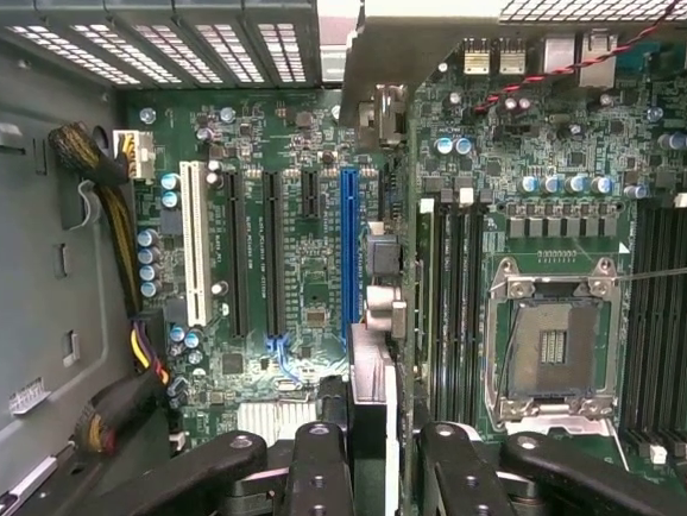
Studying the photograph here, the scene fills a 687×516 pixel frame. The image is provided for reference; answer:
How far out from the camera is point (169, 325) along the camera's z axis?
0.257 meters

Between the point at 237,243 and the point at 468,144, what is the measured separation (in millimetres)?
133

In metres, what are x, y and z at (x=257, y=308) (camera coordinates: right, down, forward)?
(-0.048, 0.028, 0.260)

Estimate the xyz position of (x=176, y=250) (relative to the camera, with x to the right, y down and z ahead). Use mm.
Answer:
(-90, -4, 253)

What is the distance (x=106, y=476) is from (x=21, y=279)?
84mm

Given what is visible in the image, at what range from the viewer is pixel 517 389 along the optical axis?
0.879ft

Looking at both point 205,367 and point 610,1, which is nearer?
point 610,1

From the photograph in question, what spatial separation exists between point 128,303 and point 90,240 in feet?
0.148

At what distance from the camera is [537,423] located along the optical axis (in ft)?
0.865

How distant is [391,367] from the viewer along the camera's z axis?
131 millimetres

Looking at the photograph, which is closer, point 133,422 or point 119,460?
point 119,460

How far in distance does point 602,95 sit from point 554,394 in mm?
167

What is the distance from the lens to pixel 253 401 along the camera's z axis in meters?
0.266

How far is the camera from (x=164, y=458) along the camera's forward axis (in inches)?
9.73

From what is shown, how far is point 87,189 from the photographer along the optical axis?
0.677 feet

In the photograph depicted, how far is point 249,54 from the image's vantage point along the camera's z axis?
0.186m

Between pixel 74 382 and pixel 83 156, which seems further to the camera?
pixel 74 382
